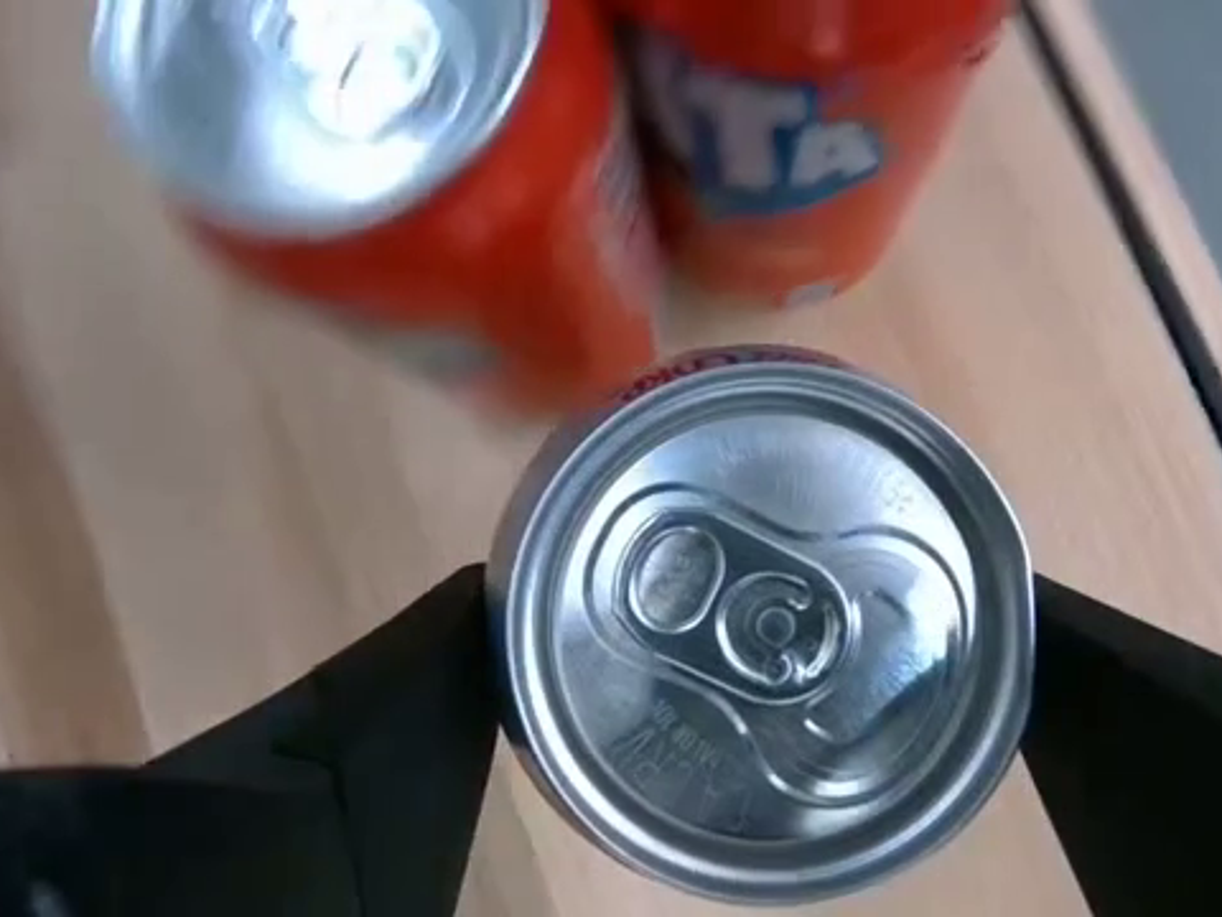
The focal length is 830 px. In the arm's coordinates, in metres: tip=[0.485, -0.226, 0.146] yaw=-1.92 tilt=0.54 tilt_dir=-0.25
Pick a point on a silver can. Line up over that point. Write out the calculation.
Silver can: at (765, 599)
Where the gripper would land: (769, 599)
Offset right in the picture ~ -0.001 m
Offset up in the picture ~ 0.000 m
Picture right, in the arm's axes = (cos(yaw), sin(yaw)) = (cos(-1.92), sin(-1.92)) = (-0.342, -0.940)
Picture up, in the arm's axes = (-sin(yaw), cos(yaw)) = (0.940, -0.342)
Move = offset right * picture right + offset up * picture up = -0.001 * (-0.342, -0.940) + 0.000 * (0.940, -0.342) = (0.000, 0.001) m
New position = tip + move = (0.485, -0.226) + (0.000, 0.001) = (0.485, -0.225) m
Length of the move = sqrt(0.000**2 + 0.001**2) = 0.001 m
Already lined up (within 0.02 m)? 0.001 < 0.02, so yes
